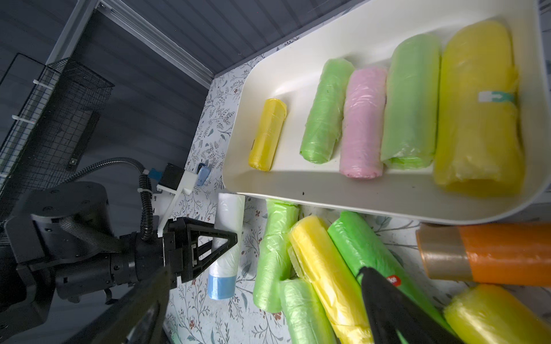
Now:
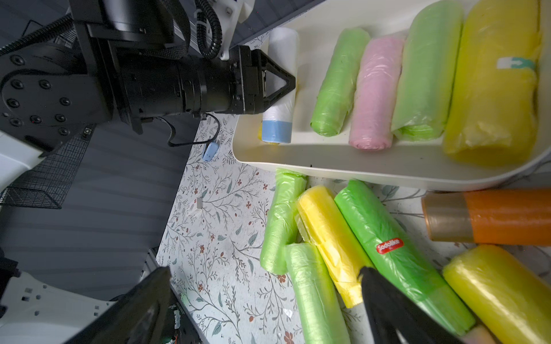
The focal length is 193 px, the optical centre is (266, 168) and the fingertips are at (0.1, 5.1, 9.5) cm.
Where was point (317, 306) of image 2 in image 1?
out of view
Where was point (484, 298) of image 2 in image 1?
out of view
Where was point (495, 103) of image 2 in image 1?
[481, 136]
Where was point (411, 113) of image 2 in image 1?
[399, 144]
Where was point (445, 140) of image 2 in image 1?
[435, 171]
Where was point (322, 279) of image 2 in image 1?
[319, 319]
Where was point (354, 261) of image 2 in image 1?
[351, 301]
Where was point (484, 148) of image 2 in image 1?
[475, 180]
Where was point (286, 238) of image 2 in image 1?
[280, 273]
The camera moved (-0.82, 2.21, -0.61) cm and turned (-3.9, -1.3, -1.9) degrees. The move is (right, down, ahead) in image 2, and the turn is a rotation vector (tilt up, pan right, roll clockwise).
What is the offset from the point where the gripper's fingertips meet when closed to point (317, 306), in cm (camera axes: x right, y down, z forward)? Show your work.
In image 1: out of view, so can't triangulate
Depth ≈ 22.0 cm
Right of the camera ≈ 5.8 cm
Down from the camera ≈ 14.7 cm
From the fingertips = (right, down, depth) − fingertips = (5.8, 14.7, 22.0) − (0.1, 5.1, 9.5) = (5.7, 9.6, 12.5) cm
Between the fingers? no
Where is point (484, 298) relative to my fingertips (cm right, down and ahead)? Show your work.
In image 1: out of view, so can't triangulate
Depth ≈ 14.8 cm
Right of the camera ≈ 16.7 cm
Down from the camera ≈ 9.3 cm
From the fingertips = (right, down, depth) − fingertips = (16.7, 9.3, 14.8) − (0.1, 5.1, 9.5) = (16.6, 4.2, 5.3) cm
Between the fingers? no
